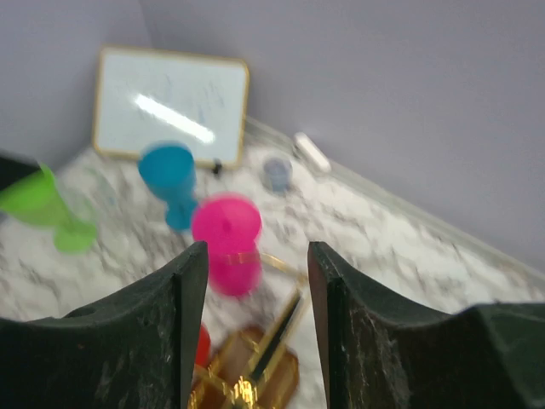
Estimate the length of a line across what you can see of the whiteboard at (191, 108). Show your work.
Actual span ≈ 30.3 cm
Edges: (95, 98), (244, 114)
Span in pixels = √((244 − 95)² + (114 − 98)²) = 150 px
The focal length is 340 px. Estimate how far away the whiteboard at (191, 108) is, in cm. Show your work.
Distance = focal length × actual span / span in pixels = 340 × 30.3 / 150 = 68.7 cm
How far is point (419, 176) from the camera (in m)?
0.646
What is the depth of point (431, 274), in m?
0.635
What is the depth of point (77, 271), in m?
0.585
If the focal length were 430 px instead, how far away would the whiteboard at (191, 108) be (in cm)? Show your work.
Distance = focal length × actual span / span in pixels = 430 × 30.3 / 150 = 86.9 cm
